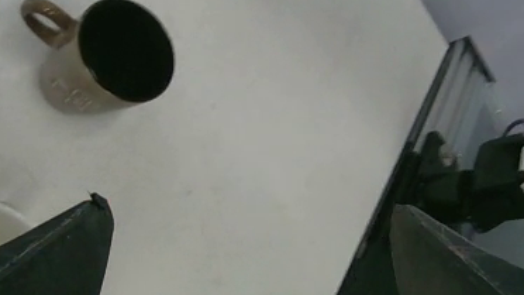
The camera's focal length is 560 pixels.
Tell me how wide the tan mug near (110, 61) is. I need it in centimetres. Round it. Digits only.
8
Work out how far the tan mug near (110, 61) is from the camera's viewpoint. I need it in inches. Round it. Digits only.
13
